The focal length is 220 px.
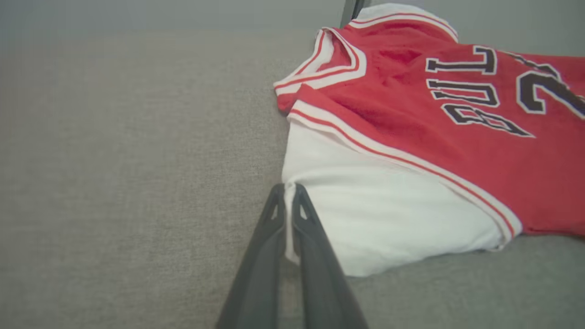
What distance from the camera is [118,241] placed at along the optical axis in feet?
0.382

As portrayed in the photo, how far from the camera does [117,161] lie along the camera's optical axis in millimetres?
146

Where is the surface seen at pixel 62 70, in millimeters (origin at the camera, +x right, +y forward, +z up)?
(-227, 213, 88)

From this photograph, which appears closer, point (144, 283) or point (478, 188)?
point (144, 283)

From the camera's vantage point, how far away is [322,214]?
0.118 meters

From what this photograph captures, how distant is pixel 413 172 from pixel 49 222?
0.212 meters

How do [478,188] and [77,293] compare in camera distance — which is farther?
[478,188]

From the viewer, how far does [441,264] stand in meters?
0.122

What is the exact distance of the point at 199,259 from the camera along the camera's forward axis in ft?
0.377

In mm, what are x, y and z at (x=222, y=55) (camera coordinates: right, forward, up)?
(-75, 245, 113)

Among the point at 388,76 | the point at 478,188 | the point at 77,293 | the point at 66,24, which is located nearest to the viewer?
the point at 77,293

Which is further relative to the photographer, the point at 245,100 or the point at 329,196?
the point at 245,100

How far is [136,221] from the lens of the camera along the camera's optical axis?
0.123m

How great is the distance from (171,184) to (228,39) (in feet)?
0.707

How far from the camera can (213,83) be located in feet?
0.673

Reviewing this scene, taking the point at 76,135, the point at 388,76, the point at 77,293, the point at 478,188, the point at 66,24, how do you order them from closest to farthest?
the point at 77,293 → the point at 478,188 → the point at 76,135 → the point at 388,76 → the point at 66,24

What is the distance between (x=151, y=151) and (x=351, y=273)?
145 millimetres

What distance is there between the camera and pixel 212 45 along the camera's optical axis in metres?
0.262

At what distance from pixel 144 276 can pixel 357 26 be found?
1.039 ft

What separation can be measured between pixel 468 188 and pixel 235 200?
138 mm

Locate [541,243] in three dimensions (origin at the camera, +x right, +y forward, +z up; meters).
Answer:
(0.159, 0.135, -0.054)

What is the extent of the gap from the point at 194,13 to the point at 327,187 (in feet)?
1.843

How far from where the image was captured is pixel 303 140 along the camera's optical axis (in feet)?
0.483
